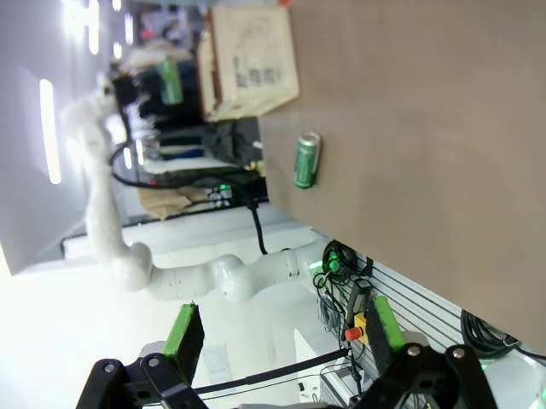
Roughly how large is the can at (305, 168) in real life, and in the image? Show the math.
Actual size: about 13.5 cm
Edge pixels: (303, 189), (310, 132)
Size in the image = sqrt((310 - 303)^2 + (189 - 132)^2) = 57 px
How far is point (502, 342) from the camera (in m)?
0.378
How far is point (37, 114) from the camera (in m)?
1.939
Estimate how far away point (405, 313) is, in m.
0.667
